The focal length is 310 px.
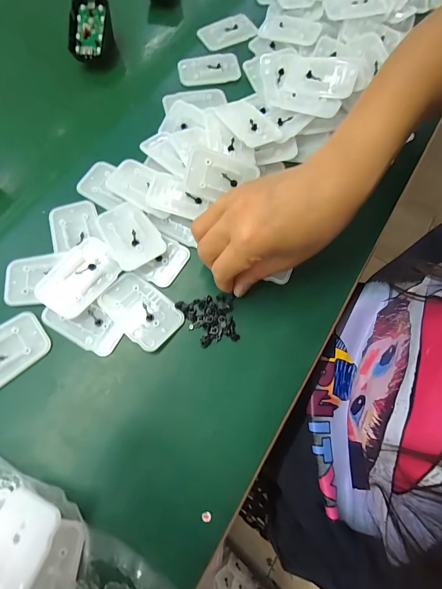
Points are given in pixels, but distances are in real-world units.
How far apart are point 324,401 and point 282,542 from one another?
17.0 cm

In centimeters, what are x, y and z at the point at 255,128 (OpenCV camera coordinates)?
(3.3, -15.9, 29.2)

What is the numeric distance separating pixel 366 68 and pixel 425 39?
0.354 feet

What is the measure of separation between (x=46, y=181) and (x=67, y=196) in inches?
1.44

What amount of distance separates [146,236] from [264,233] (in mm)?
123

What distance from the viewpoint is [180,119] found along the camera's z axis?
0.31m

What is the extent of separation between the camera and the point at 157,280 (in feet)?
0.89

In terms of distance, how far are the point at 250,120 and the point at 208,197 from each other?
3.57 inches

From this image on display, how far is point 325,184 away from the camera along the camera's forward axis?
7.83 inches

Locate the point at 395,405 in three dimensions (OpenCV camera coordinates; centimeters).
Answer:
(10.7, 6.8, 18.8)

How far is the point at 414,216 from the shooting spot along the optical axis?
43.89 inches

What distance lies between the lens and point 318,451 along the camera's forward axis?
27.0cm

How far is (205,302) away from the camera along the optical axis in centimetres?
26.1

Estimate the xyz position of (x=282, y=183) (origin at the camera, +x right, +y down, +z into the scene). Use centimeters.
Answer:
(4.2, -7.6, 20.8)

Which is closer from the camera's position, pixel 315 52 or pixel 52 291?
pixel 52 291

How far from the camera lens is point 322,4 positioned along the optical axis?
1.193 ft

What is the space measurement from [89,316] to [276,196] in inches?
6.97

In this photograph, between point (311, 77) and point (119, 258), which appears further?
point (311, 77)

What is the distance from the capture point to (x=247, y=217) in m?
0.20

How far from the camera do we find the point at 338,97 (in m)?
0.31

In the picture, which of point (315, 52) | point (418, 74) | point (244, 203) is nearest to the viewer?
point (244, 203)

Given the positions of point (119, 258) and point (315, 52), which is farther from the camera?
point (315, 52)

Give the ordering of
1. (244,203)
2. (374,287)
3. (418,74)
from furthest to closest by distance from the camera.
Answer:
(374,287) > (418,74) > (244,203)
